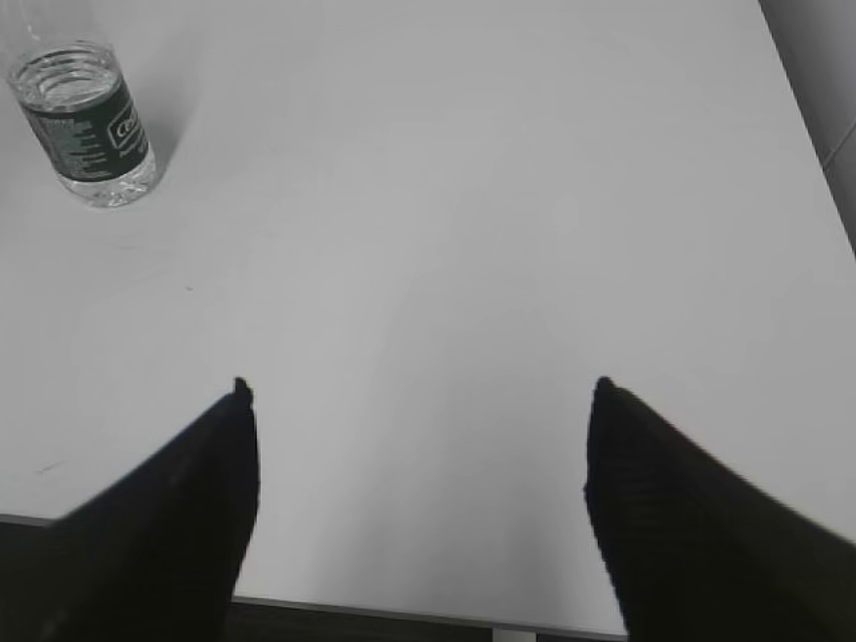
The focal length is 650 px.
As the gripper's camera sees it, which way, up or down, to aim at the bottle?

up

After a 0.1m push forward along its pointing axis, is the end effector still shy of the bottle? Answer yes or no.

Yes.

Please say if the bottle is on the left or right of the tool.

left

